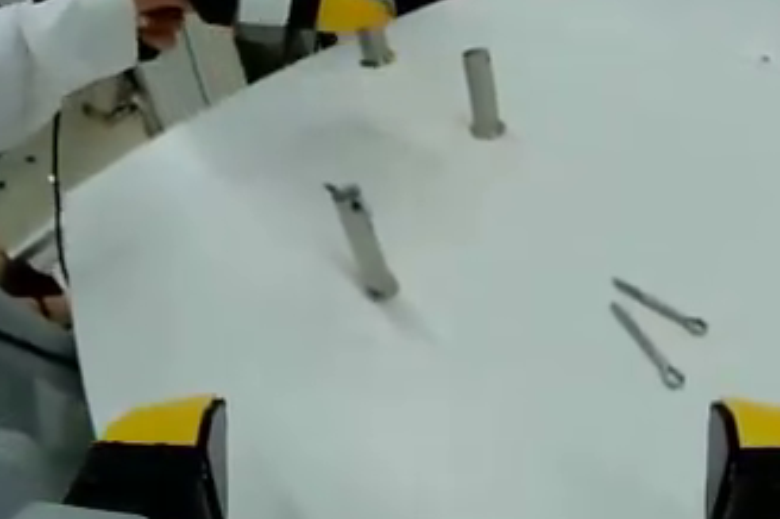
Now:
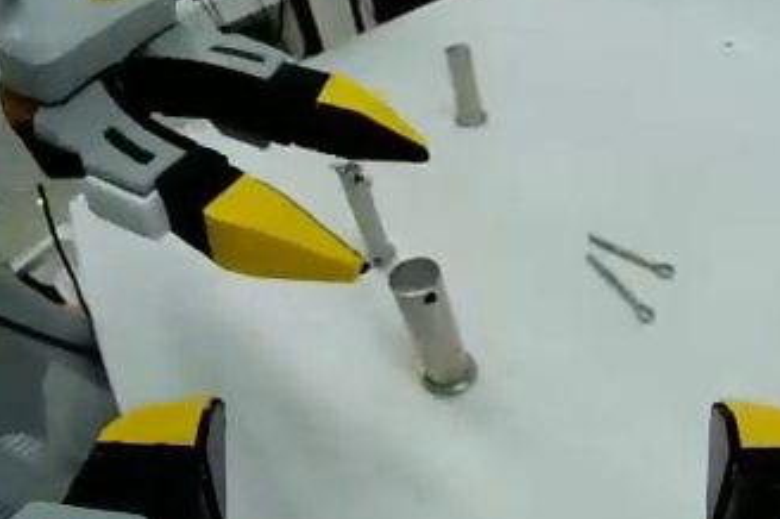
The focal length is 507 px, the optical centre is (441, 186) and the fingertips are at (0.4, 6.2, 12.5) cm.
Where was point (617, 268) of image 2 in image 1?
[644, 321]
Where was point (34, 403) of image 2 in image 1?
[12, 412]
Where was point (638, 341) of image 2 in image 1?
[663, 408]
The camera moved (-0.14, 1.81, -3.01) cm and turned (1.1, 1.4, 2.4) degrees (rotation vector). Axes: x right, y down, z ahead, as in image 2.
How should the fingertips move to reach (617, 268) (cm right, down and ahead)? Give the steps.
Same point in image 1: (644, 321)
Lens distortion: too large to triangulate
Depth by eye ≈ 24.5 cm
Right of the camera ≈ 8.9 cm
Down from the camera ≈ 4.2 cm
Offset = (right, down, depth) − fingertips = (8.9, 4.2, 24.5) − (0.4, 6.2, 12.5) = (8.5, -2.0, 12.0) cm
Would the fingertips close on that exact spot? no
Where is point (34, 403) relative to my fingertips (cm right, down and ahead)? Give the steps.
Same point in image 1: (12, 412)
Lens distortion: too large to triangulate
Depth by eye ≈ 19.8 cm
Right of the camera ≈ -23.3 cm
Down from the camera ≈ 12.4 cm
Offset = (right, down, depth) − fingertips = (-23.3, 12.4, 19.8) − (0.4, 6.2, 12.5) = (-23.7, 6.2, 7.3) cm
Would the fingertips close on that exact spot? no
